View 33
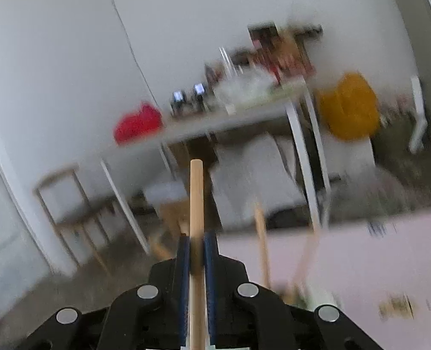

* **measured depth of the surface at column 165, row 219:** 156 cm
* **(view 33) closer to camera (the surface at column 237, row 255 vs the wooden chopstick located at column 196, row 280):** the wooden chopstick located at column 196, row 280
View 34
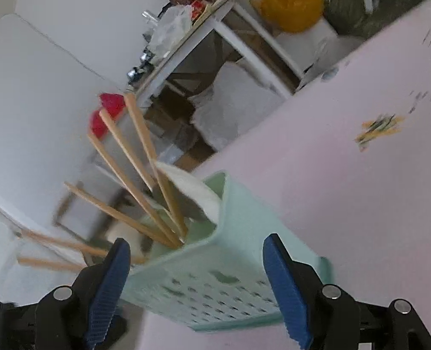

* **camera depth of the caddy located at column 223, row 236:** 14 cm
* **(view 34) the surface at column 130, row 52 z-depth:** 218 cm
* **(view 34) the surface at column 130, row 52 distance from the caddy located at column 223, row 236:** 248 cm
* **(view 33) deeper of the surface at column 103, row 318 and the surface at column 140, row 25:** the surface at column 140, row 25
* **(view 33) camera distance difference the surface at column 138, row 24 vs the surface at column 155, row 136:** 115 cm
